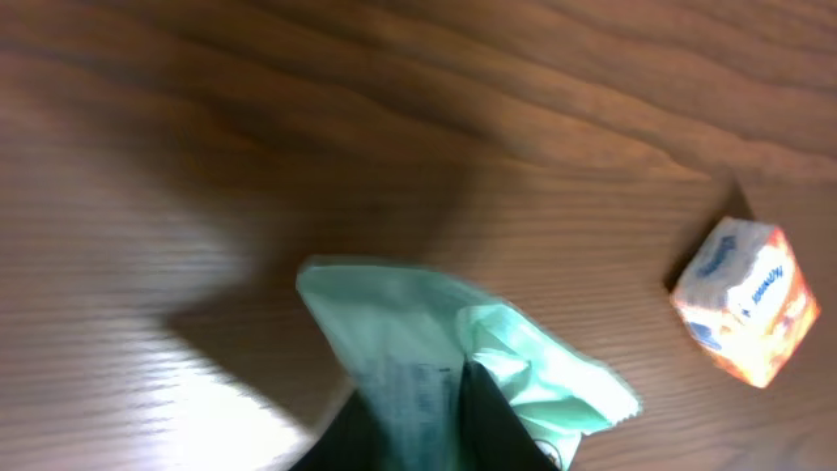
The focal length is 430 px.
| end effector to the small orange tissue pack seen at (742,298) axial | 8 centimetres |
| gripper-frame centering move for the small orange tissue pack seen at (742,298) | 14 centimetres to the right, 3 centimetres down |
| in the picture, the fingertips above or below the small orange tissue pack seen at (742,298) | below |
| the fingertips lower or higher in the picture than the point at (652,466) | higher |
